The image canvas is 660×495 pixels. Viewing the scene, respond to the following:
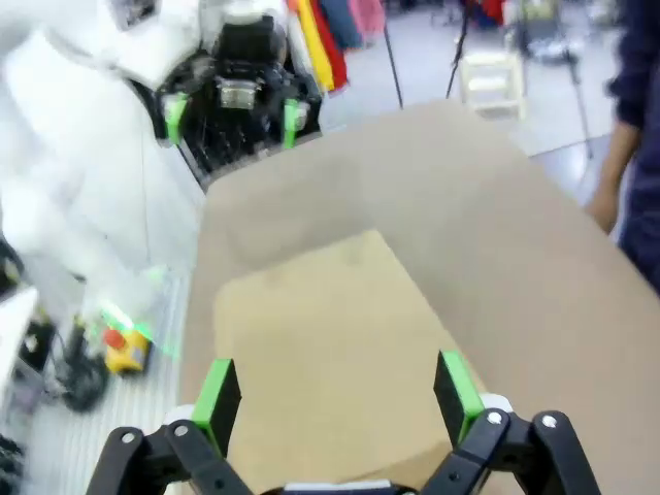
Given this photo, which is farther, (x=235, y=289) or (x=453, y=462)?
(x=235, y=289)

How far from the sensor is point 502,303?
15.31 inches

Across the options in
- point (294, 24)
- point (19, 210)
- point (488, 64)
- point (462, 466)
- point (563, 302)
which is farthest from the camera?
point (488, 64)

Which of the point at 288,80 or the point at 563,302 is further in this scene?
the point at 563,302

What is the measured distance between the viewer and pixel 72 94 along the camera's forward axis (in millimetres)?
1221

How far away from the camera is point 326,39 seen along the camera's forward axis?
1.493 m

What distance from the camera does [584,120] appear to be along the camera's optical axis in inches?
78.26

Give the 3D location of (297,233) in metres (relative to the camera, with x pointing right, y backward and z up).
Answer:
(-0.053, -0.588, 0.034)

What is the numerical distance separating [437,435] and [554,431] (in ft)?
0.544

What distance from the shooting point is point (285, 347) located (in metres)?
0.339

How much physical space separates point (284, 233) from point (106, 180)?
1364 mm

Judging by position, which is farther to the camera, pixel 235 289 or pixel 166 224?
pixel 166 224

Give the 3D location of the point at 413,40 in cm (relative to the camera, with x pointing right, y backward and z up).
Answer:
(96.3, -386.2, 252.8)

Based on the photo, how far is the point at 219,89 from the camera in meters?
0.317

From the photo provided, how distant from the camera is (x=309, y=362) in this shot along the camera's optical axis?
318mm

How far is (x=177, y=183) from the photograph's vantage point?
1.741 meters

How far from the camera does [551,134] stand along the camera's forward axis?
1982mm

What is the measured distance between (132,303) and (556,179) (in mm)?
1947

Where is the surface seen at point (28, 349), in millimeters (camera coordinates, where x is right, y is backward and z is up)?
(-1125, -1036, -349)

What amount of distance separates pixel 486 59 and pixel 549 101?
65.4 cm

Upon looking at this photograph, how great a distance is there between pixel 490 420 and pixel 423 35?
4.850 m

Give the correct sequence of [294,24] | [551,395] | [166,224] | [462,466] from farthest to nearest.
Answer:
[166,224]
[294,24]
[551,395]
[462,466]

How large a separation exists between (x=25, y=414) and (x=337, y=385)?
93.5cm
